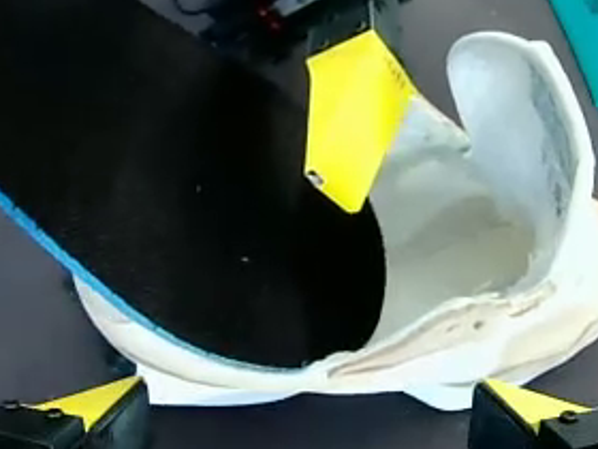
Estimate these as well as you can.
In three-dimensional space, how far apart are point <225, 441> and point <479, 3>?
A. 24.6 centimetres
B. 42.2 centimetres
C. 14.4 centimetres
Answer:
B. 42.2 centimetres
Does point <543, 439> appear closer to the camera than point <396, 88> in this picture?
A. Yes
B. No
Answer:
A. Yes
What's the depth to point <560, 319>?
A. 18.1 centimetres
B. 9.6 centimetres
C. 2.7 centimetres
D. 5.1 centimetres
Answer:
A. 18.1 centimetres
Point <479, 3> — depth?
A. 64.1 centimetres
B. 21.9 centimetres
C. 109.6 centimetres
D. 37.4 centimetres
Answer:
D. 37.4 centimetres
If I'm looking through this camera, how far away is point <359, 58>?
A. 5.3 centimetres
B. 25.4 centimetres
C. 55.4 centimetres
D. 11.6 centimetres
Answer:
D. 11.6 centimetres
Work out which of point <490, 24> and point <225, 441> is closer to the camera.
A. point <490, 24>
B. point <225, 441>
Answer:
B. point <225, 441>
